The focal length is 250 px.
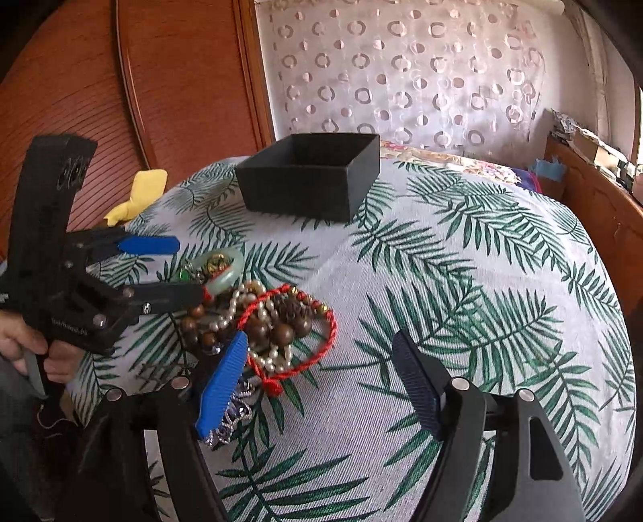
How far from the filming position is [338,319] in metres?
0.16

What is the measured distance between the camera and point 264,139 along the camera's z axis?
52.43 inches

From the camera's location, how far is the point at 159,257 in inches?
9.29

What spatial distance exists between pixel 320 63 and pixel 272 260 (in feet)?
7.18

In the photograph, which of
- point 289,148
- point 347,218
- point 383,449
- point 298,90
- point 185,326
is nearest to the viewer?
point 383,449

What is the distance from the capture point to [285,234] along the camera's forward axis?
23.2 centimetres

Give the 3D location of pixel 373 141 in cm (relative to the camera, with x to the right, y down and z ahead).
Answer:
(5.9, -14.4, 24.4)

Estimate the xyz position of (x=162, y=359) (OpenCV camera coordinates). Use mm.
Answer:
(-115, 64, 145)

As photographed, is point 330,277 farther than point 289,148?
No

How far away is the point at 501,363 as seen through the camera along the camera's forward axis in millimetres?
114

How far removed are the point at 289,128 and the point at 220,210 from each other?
7.290 feet

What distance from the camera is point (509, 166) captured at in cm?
147.1

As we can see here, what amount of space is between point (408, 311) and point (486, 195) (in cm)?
21.6

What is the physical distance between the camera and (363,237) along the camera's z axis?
213 millimetres

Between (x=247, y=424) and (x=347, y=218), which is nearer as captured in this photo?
(x=247, y=424)

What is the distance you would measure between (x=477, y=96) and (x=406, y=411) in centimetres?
213.7

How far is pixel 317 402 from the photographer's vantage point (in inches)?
4.70
